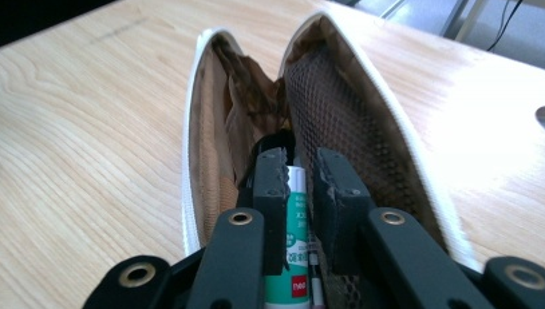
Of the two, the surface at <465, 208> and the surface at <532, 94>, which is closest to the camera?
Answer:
surface at <465, 208>
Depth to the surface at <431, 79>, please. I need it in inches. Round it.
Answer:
12
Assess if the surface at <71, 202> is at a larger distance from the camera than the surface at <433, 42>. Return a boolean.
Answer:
false
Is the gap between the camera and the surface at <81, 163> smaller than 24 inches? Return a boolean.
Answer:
true
